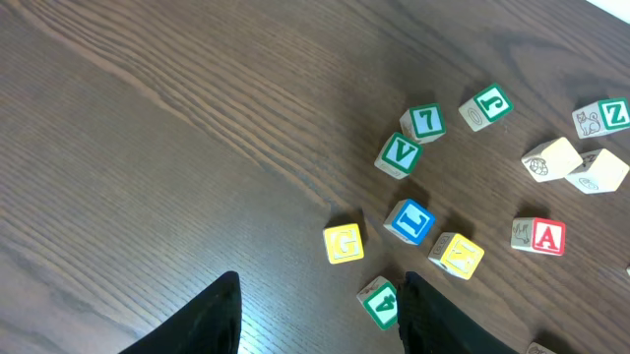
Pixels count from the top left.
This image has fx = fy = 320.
What's the distance to the yellow-faced cube seen at [342, 236] from the camera position? I need it in millimeters. Roughly is fine. Just the number.
Answer: 276
For a two-finger grasp, how wide is the yellow-faced cube seen at [342, 236]? I need it in millimeters. Roughly is fine. Just the number.
Answer: 31
I'd like the distance from the camera to the pale wooden cube seen at [598, 176]. I need it in millimeters. Roughly is fine. Just the number.
Answer: 292
